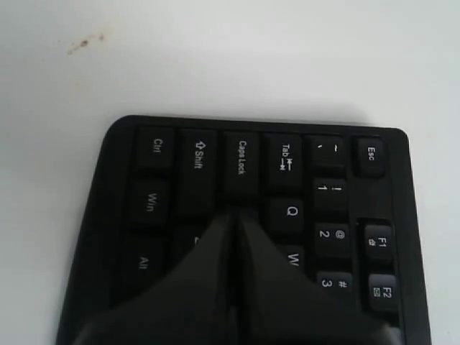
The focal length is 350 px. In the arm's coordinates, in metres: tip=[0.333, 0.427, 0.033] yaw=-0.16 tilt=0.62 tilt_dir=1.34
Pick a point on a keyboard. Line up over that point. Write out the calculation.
Keyboard: at (328, 188)
Where the gripper would land: (226, 256)
Error right in the image ≈ 0.041 m
Error up in the image ≈ 0.028 m
Image right, in the arm's axes = (cos(yaw), sin(yaw)) = (cos(-0.16), sin(-0.16)) = (0.987, -0.159)
Image up, in the arm's axes = (-sin(yaw), cos(yaw)) = (0.159, 0.987)
Move = error right × image right + error up × image up = 0.041 × (0.987, -0.159) + 0.028 × (0.159, 0.987) = (0.045, 0.021) m
New position = tip + move = (0.333, 0.427) + (0.045, 0.021) = (0.378, 0.448) m
Distance to move = √(0.045² + 0.021²) = 0.050 m
Already lined up (within 0.02 m)? 0.050 ≥ 0.02, so no
